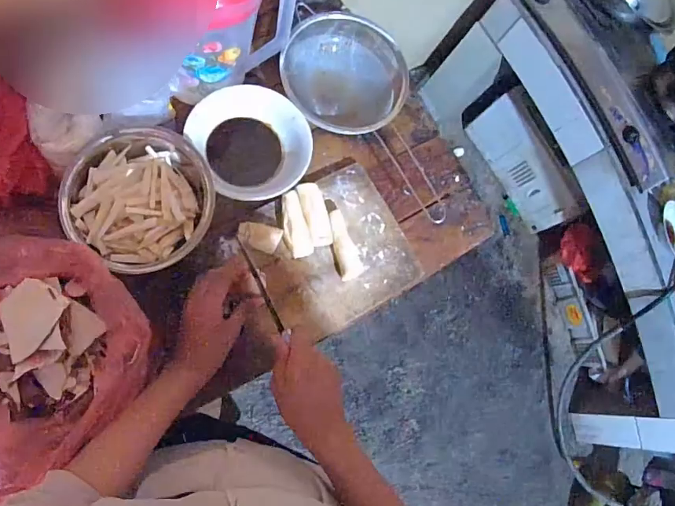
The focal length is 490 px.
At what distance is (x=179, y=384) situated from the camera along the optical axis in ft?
1.53

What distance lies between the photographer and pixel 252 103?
60.1 cm

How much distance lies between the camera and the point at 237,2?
45.0cm

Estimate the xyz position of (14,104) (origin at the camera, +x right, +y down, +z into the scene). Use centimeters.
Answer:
(-35.7, -17.8, 44.2)

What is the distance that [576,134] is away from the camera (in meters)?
1.15

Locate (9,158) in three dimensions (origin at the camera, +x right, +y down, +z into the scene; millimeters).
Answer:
(-366, -113, 451)

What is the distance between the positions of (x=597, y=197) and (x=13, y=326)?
1.31 meters

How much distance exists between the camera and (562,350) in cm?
160.9

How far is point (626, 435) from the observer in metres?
1.41

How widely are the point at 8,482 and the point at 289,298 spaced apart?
1.289 ft

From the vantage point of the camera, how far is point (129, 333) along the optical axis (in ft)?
1.49

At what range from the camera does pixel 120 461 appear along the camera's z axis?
39.9 cm

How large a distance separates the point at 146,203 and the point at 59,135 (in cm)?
13.2

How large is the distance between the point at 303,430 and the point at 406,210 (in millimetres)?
349

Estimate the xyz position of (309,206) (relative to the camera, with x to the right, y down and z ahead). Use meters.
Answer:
(-0.034, -0.057, 0.597)

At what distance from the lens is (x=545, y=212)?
154.5 centimetres
